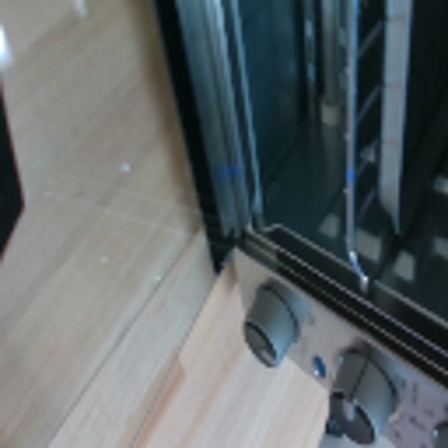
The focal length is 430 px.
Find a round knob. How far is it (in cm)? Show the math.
Position in the image: (271, 320)
Edge pixels: (250, 313), (294, 335)
Size in pixels = sqrt((294 - 250)^2 + (335 - 313)^2) = 49 px
Physical size: about 3.0 cm
Depth = focal length * physical size / size in pixels = 430 * 3.0 / 49 = 26.3 cm
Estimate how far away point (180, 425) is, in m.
0.330
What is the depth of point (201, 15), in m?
0.215
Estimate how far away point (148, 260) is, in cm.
25.7
